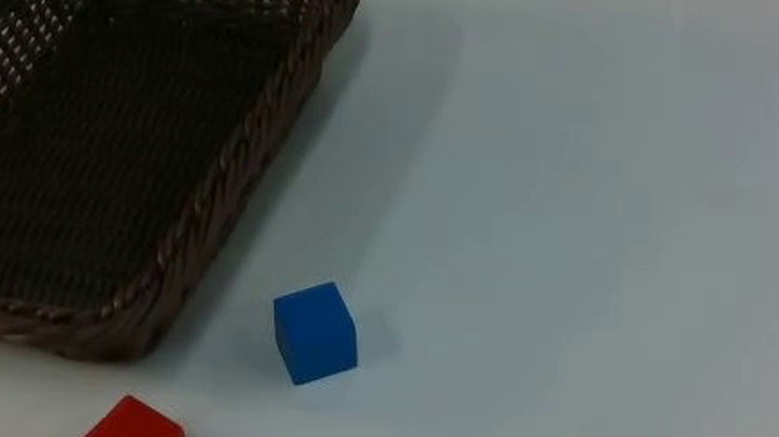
Q: check: width of the small blue block < 3 inches? (yes/no)
A: yes
Q: distance from camera to the small blue block?
A: 18 inches
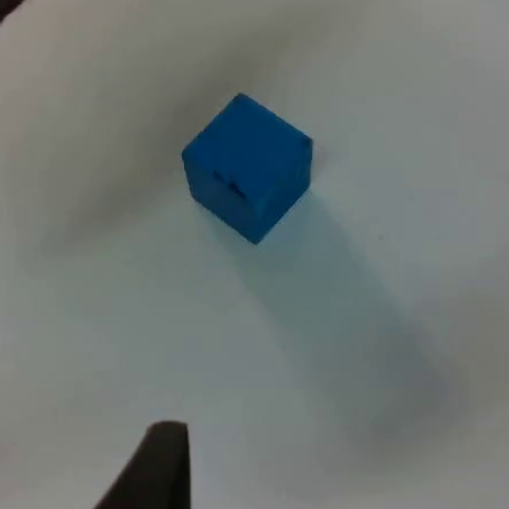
Q: check: width of the small blue cube < 1.1 inches? (yes/no)
A: no
Q: distance from camera to the small blue cube?
A: 14 inches
